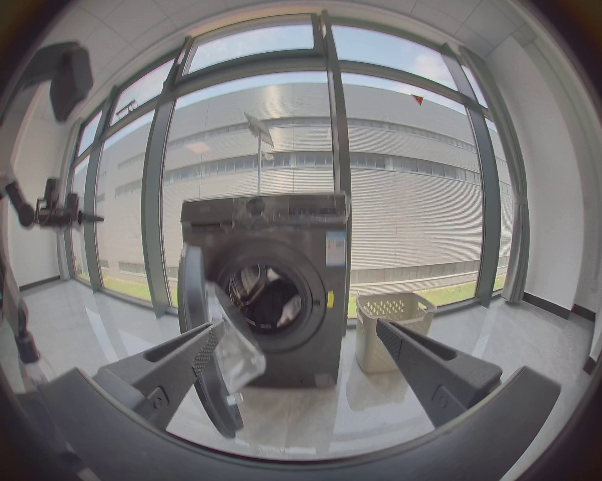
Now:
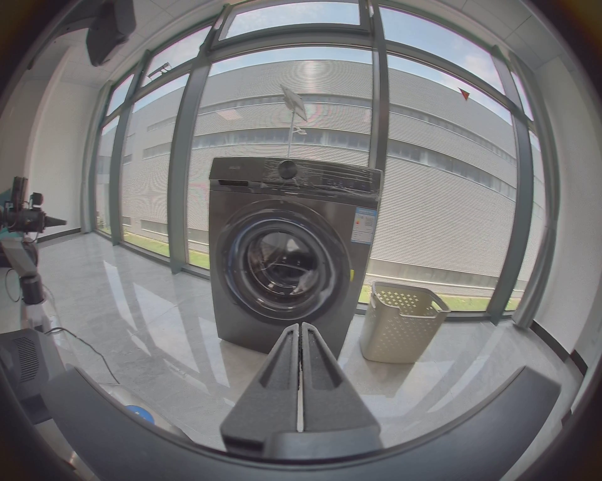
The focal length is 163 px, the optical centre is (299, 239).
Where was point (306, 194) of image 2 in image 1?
[276, 227]
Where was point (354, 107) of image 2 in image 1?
[317, 126]
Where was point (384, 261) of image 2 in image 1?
[367, 269]
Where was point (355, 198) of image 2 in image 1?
[323, 224]
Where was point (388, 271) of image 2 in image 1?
[373, 278]
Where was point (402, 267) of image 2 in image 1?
[384, 274]
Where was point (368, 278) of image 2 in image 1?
[355, 289]
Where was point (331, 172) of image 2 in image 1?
[298, 202]
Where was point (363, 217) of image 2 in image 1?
[334, 240]
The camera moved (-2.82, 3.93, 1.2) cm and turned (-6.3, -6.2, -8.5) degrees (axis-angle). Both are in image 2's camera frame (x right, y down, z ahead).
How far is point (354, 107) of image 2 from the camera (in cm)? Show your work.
Match in image 1: (317, 126)
Lens distortion: too large to triangulate
Depth by eye ≈ 88.1 cm
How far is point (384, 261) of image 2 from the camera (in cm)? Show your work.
Match in image 1: (367, 269)
Lens distortion: too large to triangulate
Depth by eye ≈ 102.5 cm
